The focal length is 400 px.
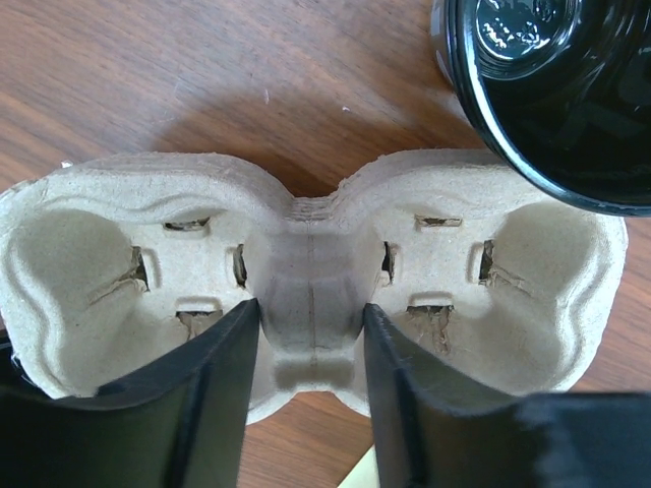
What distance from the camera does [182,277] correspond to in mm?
183

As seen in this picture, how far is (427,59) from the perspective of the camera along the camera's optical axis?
0.554 feet

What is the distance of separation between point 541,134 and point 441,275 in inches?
2.98

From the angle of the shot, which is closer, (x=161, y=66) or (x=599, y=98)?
(x=599, y=98)

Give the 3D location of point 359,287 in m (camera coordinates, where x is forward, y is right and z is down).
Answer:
(0.144, 0.010, 0.014)

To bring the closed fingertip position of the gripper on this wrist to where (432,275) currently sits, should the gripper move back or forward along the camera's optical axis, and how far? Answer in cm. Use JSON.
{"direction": "forward", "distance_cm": 3.5}

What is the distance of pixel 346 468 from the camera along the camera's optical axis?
11.66 inches

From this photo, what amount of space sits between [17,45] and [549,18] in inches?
8.82

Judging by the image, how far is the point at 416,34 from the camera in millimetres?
164

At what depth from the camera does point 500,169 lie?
122 millimetres

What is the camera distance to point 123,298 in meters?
0.174

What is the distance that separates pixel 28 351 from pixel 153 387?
0.330ft

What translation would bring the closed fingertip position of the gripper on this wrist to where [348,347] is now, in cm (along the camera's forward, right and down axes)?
(0.3, 1.4, 1.4)

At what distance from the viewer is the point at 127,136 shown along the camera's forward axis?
0.188 meters

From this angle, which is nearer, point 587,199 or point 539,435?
point 539,435

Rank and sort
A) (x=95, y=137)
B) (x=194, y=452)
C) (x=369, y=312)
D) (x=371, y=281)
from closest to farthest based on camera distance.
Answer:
(x=194, y=452), (x=369, y=312), (x=371, y=281), (x=95, y=137)

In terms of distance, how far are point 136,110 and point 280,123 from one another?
6.7 cm

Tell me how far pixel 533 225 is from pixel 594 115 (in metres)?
0.043

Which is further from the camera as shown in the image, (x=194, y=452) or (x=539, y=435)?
(x=194, y=452)

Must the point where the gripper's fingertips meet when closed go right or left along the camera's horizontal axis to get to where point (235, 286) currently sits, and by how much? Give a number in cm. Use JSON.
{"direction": "left", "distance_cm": 3.7}

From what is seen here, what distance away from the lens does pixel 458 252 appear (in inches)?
6.94

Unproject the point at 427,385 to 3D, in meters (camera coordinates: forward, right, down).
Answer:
(0.078, 0.019, 0.027)

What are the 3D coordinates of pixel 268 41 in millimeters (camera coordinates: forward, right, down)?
(168, -27, -88)

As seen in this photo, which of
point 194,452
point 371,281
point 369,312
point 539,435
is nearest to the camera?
point 539,435

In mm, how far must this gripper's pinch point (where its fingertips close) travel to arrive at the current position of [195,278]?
66

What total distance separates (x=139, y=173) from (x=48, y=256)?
0.049m

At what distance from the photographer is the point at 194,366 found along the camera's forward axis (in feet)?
0.285
